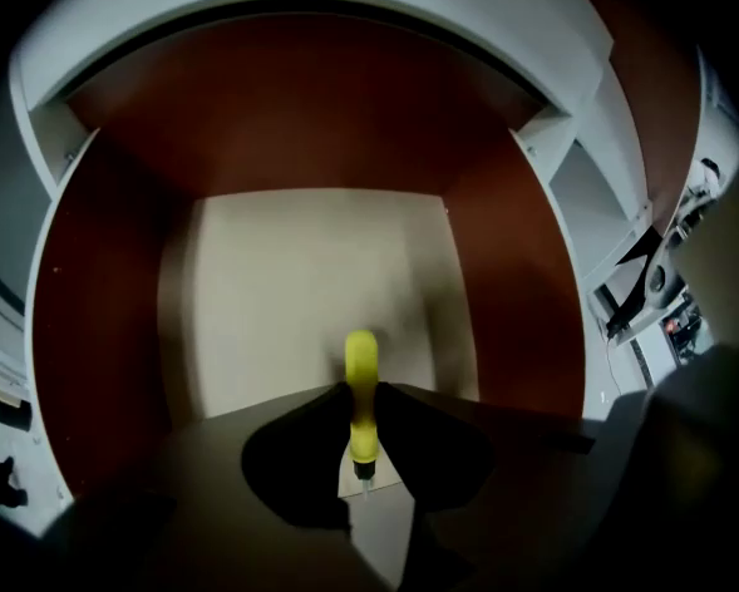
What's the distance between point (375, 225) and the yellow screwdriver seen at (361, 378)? 5.2 inches.
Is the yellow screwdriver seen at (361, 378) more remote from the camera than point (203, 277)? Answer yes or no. No.
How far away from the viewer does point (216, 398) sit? 4.4 inches.
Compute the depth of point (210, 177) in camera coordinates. 4.5 inches.
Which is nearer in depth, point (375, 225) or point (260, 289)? Point (260, 289).
